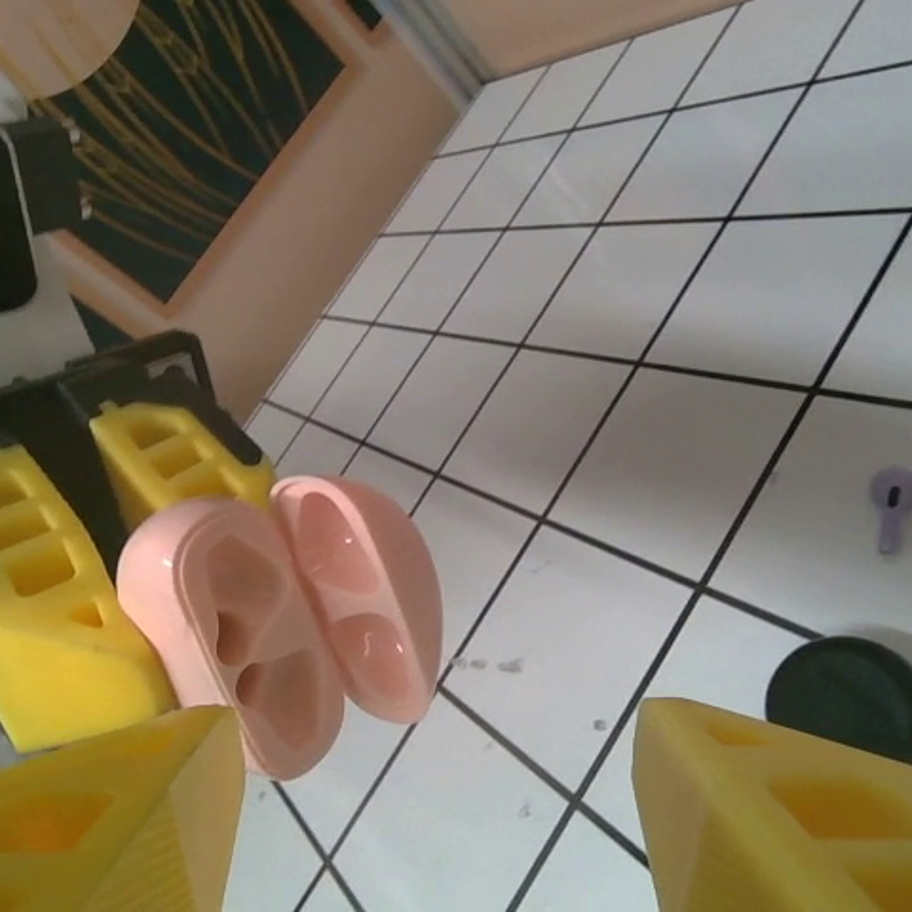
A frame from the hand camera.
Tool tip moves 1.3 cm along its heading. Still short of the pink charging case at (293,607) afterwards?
Yes
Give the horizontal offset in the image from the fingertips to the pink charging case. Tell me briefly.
That's 2.3 cm to the left.
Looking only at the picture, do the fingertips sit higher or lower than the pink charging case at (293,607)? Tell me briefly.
In the picture, the fingertips appear lower than the pink charging case at (293,607).
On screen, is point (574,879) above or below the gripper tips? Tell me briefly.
In the camera image, point (574,879) is below the gripper tips.
